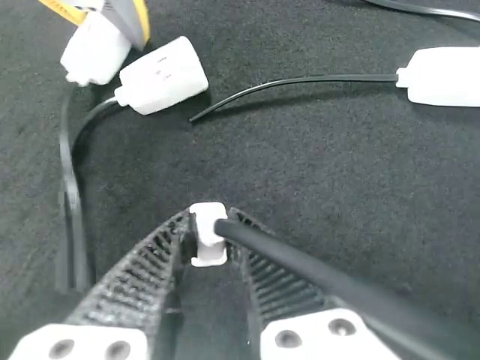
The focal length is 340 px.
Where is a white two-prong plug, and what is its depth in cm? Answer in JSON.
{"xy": [206, 236], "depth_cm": 12.5}
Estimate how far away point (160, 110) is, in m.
0.218
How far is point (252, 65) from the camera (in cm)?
22.5
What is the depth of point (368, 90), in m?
0.210
